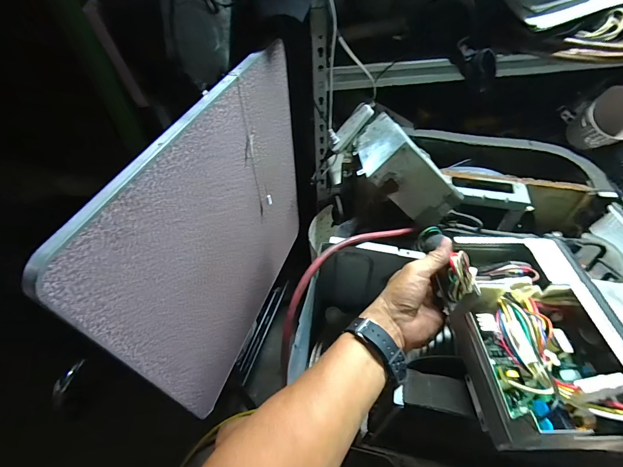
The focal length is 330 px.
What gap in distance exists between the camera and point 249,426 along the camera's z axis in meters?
0.290

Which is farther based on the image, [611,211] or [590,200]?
[611,211]

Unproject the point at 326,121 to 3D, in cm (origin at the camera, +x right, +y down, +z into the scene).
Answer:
(3.9, -29.5, 86.3)

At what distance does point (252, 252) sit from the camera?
74.1cm

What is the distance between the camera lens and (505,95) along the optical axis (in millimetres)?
1062

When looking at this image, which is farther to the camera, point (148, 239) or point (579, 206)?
point (579, 206)

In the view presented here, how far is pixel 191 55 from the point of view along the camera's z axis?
0.474m

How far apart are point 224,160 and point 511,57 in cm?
73.7

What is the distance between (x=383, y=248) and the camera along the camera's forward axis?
18.70 inches

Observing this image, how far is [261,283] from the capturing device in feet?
2.831

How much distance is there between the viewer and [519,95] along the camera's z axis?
1.065 m

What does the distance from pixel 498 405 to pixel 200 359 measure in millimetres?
514

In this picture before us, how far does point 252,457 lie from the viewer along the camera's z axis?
0.266 meters

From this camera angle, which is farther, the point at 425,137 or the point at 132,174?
the point at 425,137

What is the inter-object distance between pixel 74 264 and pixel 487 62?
891mm

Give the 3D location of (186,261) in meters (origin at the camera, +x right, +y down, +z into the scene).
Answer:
(-0.191, 0.043, 0.502)

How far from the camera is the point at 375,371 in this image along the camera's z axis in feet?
1.096

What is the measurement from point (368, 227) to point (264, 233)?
0.921 ft

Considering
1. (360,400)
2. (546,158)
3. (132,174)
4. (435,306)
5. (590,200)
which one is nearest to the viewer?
(360,400)

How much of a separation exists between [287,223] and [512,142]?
22.57 inches

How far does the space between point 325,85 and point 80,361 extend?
3.781ft

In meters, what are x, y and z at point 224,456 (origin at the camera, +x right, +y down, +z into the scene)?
(-0.071, 0.183, 0.269)

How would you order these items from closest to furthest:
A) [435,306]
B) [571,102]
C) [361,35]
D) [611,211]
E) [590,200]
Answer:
[435,306] < [590,200] < [361,35] < [611,211] < [571,102]
